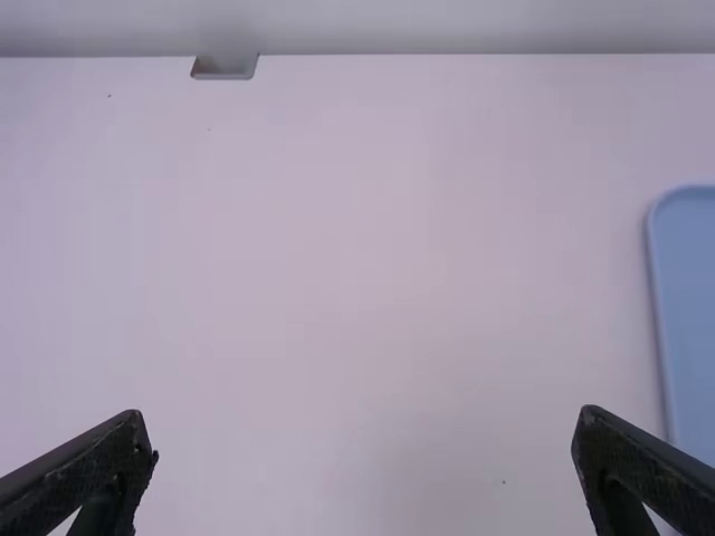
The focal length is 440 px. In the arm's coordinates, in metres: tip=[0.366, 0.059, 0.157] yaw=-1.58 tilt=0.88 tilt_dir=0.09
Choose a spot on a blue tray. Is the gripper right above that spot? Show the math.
Blue tray: at (682, 220)
Spot straight below the gripper: (400, 456)
Gap right in the image ≈ 0.205 m
Gap up in the image ≈ 0.150 m
Image right, in the arm's axes = (cos(yaw), sin(yaw)) = (cos(-1.58), sin(-1.58)) = (-0.009, -1.000)
Image up, in the arm's axes = (-sin(yaw), cos(yaw)) = (1.000, -0.009)
Move = gap right × image right + gap up × image up = 0.205 × (-0.009, -1.000) + 0.150 × (1.000, -0.009) = (0.148, -0.206) m
Goal = tip + move = (0.366, 0.059) + (0.148, -0.206) = (0.514, -0.147) m
Distance to move = √(0.148² + (-0.206)²) = 0.254 m
Lined up (within 0.02 m)? 0.254 ≥ 0.02, so no
